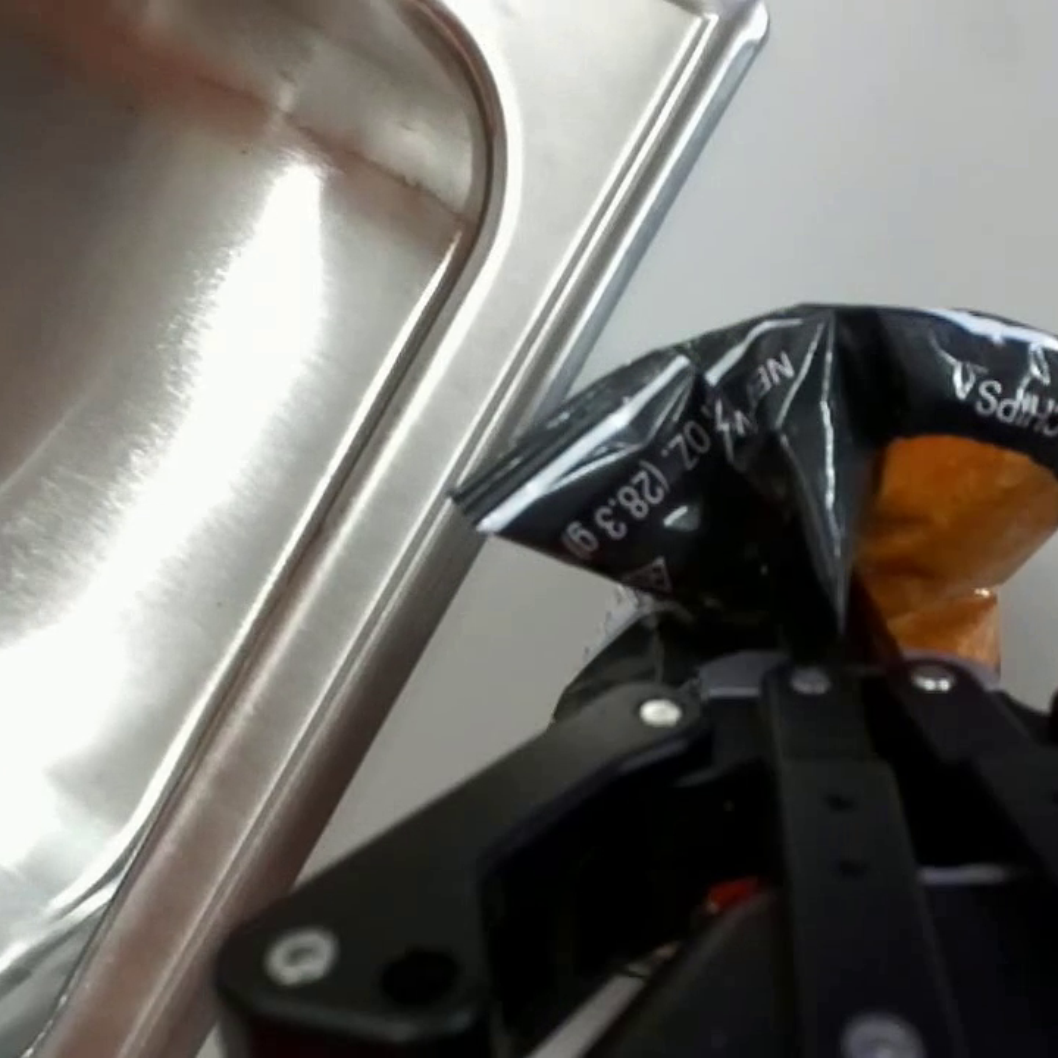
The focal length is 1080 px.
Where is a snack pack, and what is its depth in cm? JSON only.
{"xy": [836, 443], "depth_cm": 13.9}
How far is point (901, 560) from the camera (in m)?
0.152
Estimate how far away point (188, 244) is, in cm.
35.0
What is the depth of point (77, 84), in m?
0.355
